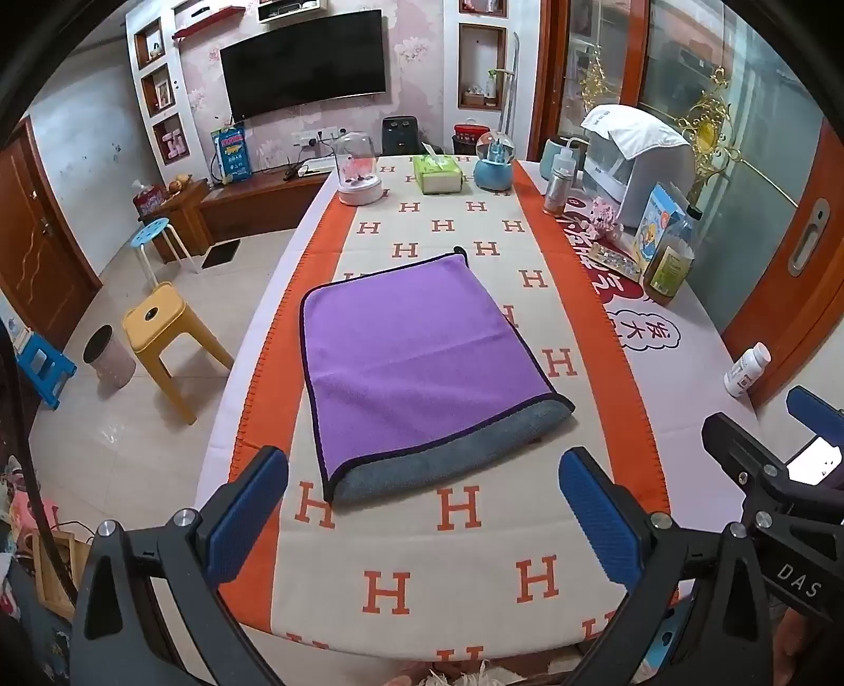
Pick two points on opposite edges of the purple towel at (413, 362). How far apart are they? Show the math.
Real size ≈ 28.9 cm
Edges: (310, 399), (514, 328)
Size in the image = √((514 − 310)² + (399 − 328)²) = 216 px
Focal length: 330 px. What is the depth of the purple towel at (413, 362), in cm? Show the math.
Depth = focal length × real size ÷ size in the image = 330 × 28.9 ÷ 216 = 44.2 cm
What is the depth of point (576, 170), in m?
0.732
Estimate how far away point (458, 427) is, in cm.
35.8
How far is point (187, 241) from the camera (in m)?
1.832
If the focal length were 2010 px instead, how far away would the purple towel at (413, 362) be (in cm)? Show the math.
Depth = focal length × real size ÷ size in the image = 2010 × 28.9 ÷ 216 = 268.9 cm
